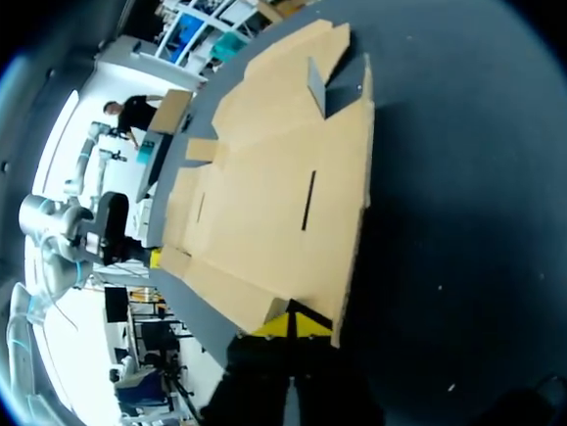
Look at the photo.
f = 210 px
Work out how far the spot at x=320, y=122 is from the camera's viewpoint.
About 15.3 centimetres.
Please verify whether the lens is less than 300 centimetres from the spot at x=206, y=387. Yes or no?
Yes.
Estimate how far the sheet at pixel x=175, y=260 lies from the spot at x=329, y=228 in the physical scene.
About 23.2 centimetres.
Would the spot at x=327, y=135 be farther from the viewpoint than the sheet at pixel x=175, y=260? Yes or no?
No.
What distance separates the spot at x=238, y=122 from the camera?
About 26.2 centimetres.
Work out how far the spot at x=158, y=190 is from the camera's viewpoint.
About 62.1 centimetres.
